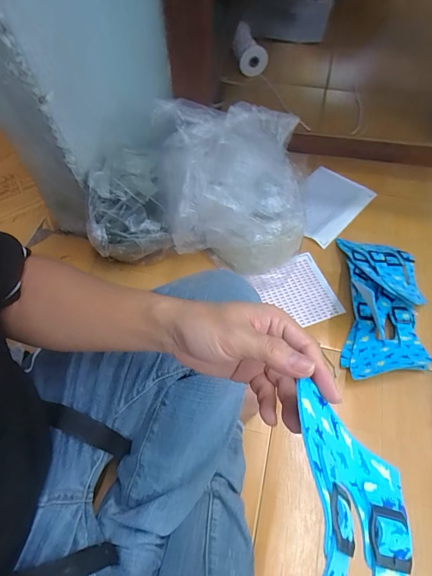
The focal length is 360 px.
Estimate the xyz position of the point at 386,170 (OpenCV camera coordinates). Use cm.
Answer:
(39.9, -27.4, 84.2)

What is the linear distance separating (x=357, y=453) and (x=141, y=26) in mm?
610

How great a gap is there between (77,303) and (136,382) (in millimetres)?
137

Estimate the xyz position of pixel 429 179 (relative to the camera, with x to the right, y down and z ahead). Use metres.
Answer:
(0.487, -0.248, 0.821)

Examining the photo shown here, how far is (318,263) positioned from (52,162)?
1.695ft

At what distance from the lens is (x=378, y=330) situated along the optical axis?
60.7 cm

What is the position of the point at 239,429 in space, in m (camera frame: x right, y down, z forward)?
(0.033, 0.202, 0.512)

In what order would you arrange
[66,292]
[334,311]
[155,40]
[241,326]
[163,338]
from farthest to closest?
[334,311], [155,40], [66,292], [163,338], [241,326]

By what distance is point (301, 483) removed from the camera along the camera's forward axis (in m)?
0.515

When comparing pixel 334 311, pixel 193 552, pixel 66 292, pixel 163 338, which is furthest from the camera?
pixel 334 311

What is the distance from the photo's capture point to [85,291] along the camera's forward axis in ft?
1.060

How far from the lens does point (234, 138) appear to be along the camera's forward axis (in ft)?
1.904

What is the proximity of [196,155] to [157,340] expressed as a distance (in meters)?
0.384

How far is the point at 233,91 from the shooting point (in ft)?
3.575

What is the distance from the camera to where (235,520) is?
440mm

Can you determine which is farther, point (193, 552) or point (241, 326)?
point (193, 552)

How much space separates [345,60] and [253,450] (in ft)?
4.439

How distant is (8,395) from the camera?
32.8cm

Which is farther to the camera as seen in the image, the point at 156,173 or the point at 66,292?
the point at 156,173

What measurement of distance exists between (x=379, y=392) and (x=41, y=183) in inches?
26.83

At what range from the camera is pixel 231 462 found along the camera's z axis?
0.477 meters

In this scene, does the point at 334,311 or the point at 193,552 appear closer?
the point at 193,552

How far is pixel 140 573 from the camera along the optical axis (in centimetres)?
41.0
